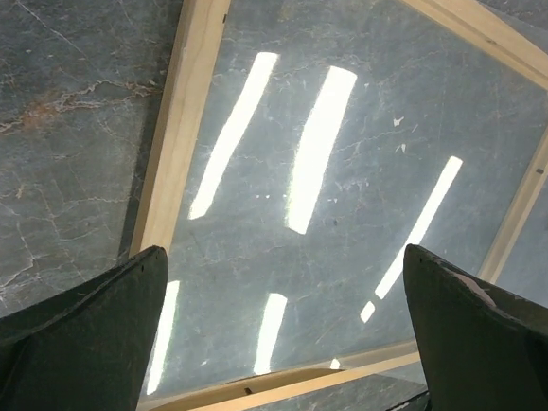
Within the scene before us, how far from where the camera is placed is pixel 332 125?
0.272 m

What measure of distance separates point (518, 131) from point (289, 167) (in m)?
0.278

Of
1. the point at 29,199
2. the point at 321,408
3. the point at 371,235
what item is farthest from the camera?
the point at 321,408

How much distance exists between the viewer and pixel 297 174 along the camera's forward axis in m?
0.274

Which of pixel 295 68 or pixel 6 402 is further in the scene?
pixel 295 68

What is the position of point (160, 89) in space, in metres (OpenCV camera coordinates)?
(-0.056, -0.058, 0.205)

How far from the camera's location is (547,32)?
362mm

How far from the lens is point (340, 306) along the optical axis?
36.1 centimetres

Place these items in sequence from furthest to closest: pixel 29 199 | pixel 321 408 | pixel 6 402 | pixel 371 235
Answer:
pixel 321 408 → pixel 371 235 → pixel 29 199 → pixel 6 402

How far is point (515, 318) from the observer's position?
7.9 cm

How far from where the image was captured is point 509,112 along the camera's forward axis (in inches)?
14.98

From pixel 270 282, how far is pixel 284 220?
0.166ft

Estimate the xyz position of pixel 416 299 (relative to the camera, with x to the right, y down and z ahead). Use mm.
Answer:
(46, 30, 130)

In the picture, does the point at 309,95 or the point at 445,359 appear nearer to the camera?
the point at 445,359

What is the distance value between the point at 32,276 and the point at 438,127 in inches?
11.94

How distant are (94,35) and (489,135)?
1.133ft

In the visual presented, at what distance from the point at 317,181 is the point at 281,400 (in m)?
0.213

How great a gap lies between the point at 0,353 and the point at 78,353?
24 millimetres

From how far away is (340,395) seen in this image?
0.425 meters

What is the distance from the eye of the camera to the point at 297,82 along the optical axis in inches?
9.65

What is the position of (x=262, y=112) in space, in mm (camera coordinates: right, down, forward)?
(-7, -55, 241)

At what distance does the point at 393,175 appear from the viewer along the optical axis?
327mm

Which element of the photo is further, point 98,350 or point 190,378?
point 190,378
